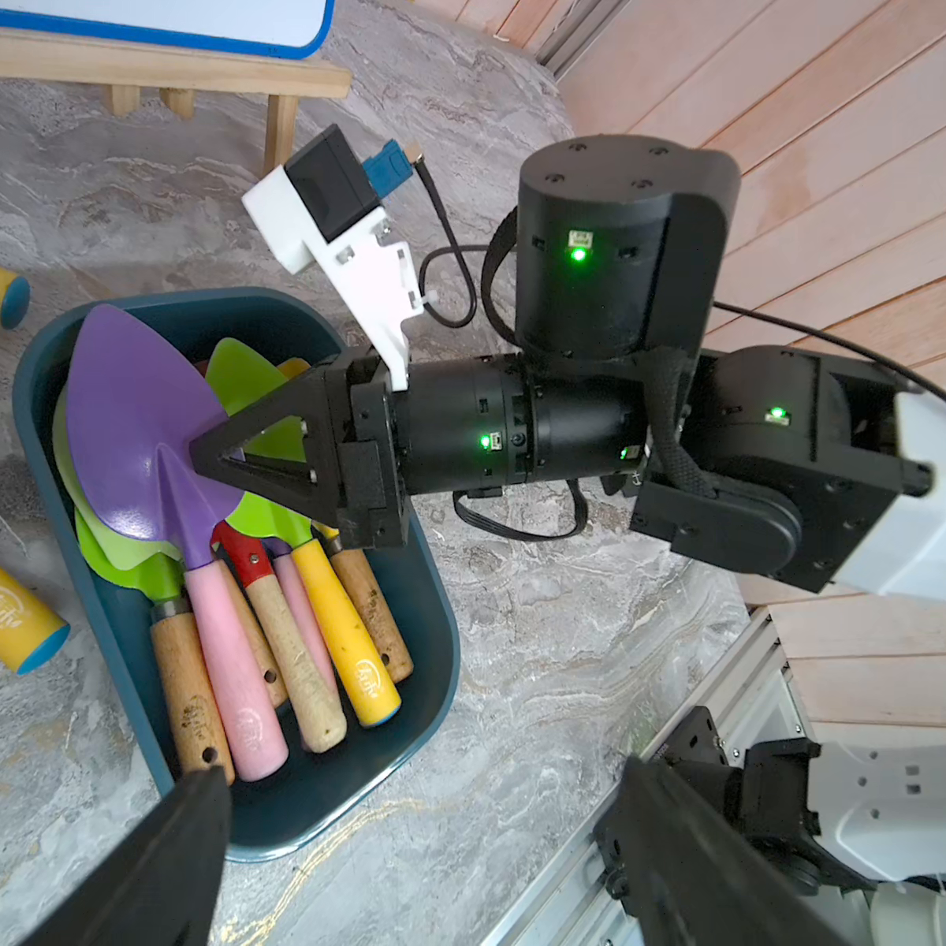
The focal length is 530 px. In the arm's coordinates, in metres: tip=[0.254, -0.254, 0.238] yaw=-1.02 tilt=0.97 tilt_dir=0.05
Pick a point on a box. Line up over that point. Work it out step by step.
Box: pixel (418, 697)
Where the gripper would land: (184, 726)
Gap right in the picture ≈ 0.119 m
Gap up in the picture ≈ 0.011 m
Picture right, in the arm's axes = (cos(yaw), sin(yaw)) = (cos(-1.02), sin(-1.02)) = (0.523, -0.852)
Picture up, in the arm's axes = (-sin(yaw), cos(yaw)) = (0.852, 0.523)
Move = gap right · picture right + gap up · picture up = 0.119 · (0.523, -0.852) + 0.011 · (0.852, 0.523) = (0.072, -0.096) m
Goal = tip + move = (0.254, -0.254) + (0.072, -0.096) = (0.326, -0.350) m
Length of the move = √(0.072² + (-0.096)²) = 0.120 m
Lined up before moving (within 0.02 m)? 0.120 ≥ 0.02, so no
